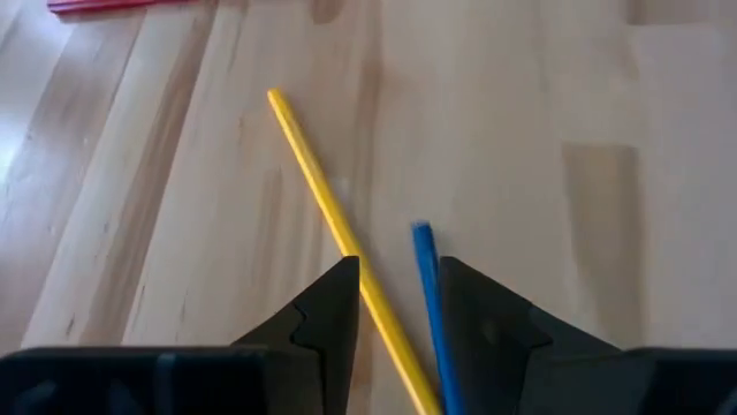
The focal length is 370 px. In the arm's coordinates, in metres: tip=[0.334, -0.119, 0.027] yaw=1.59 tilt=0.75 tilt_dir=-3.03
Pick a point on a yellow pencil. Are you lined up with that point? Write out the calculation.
Yellow pencil: pixel (344, 235)
Going straight down, the gripper lands at: (406, 301)
Offset right in the picture ≈ -0.025 m
Offset up in the picture ≈ 0.026 m
Picture right, in the arm's axes = (cos(yaw), sin(yaw)) = (cos(1.59), sin(1.59)) = (-0.019, 1.000)
Picture up, in the arm's axes = (-sin(yaw), cos(yaw)) = (-1.000, -0.019)
Move = offset right × picture right + offset up × picture up = -0.025 × (-0.019, 1.000) + 0.026 × (-1.000, -0.019) = (-0.026, -0.025) m
New position = tip + move = (0.334, -0.119) + (-0.026, -0.025) = (0.308, -0.144) m
Length of the move = √((-0.026)² + (-0.025)²) = 0.036 m
Lined up (within 0.02 m)? 0.036 ≥ 0.02, so no
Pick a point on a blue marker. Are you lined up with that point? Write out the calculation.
Blue marker: pixel (430, 296)
Going straight down, the gripper lands at: (406, 301)
Offset right in the picture ≈ 0.009 m
Offset up in the picture ≈ 0.000 m
Picture right, in the arm's axes = (cos(yaw), sin(yaw)) = (cos(1.59), sin(1.59)) = (-0.019, 1.000)
Picture up, in the arm's axes = (-sin(yaw), cos(yaw)) = (-1.000, -0.019)
Move = offset right × picture right + offset up × picture up = 0.009 × (-0.019, 1.000) + 0.000 × (-1.000, -0.019) = (0.000, 0.009) m
New position = tip + move = (0.334, -0.119) + (0.000, 0.009) = (0.334, -0.110) m
Length of the move = √(0.000² + 0.009²) = 0.009 m
Lined up (within 0.02 m)? 0.009 < 0.02, so yes
